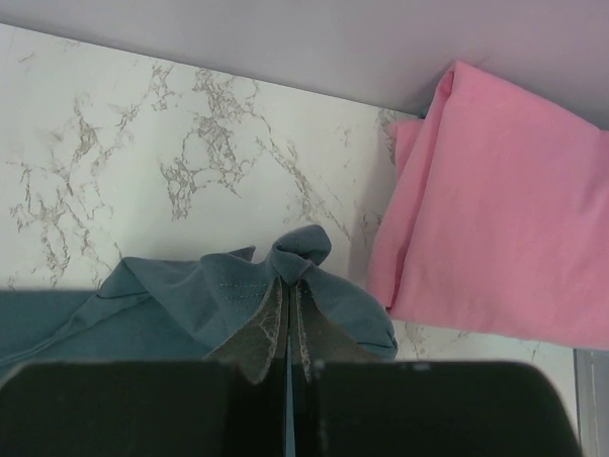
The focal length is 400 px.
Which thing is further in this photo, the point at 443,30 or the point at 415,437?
the point at 443,30

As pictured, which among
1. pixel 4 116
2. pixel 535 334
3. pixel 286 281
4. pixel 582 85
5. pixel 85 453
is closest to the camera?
pixel 85 453

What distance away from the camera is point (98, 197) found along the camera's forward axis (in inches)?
11.78

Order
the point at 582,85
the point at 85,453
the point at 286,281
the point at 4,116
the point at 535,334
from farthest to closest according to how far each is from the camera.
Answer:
the point at 582,85 → the point at 4,116 → the point at 535,334 → the point at 286,281 → the point at 85,453

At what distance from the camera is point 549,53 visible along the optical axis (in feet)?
0.944

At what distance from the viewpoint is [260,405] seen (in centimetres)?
4.6

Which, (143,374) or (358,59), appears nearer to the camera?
(143,374)

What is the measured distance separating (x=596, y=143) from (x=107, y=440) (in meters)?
0.373

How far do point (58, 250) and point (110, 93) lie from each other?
13.4 centimetres

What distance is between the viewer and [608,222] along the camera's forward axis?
0.272m

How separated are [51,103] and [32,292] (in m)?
0.149

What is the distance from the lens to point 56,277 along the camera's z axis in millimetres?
280

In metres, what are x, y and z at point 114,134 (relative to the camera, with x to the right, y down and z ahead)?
(-0.152, -0.075, 0.313)

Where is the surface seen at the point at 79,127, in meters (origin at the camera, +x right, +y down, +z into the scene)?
(-0.178, -0.080, 0.308)

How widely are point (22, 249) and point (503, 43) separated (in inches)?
14.78

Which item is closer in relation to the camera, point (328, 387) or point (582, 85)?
point (328, 387)

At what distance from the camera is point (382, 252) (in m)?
0.291

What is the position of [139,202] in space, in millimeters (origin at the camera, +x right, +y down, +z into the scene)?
(-129, -20, 306)

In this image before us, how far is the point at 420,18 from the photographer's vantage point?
0.271 metres

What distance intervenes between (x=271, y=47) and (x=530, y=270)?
9.95 inches

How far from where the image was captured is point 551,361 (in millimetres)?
357

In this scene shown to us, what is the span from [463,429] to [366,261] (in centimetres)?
31.1

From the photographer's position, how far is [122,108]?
319 millimetres
